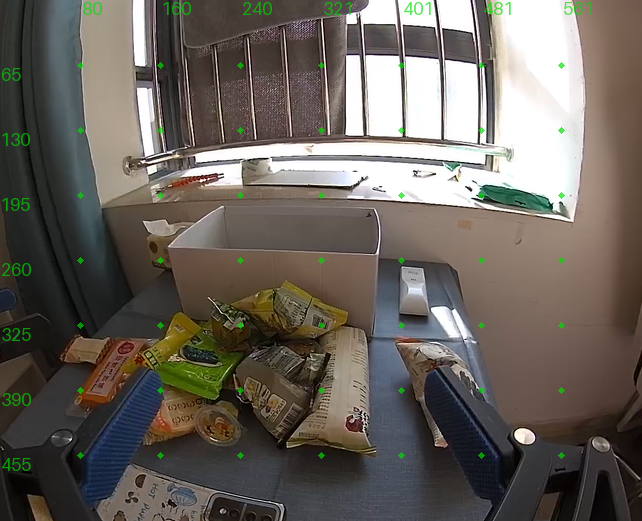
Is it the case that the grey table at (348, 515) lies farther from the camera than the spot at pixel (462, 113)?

No.

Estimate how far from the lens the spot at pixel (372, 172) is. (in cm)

88

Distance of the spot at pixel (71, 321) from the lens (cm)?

68

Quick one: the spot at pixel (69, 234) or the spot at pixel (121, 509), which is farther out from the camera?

spot at pixel (69, 234)

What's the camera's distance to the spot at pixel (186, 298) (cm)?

43

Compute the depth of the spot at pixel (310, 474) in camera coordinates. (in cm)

23

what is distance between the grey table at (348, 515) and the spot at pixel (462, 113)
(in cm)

108

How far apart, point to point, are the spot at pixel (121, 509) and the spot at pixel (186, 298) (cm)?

31

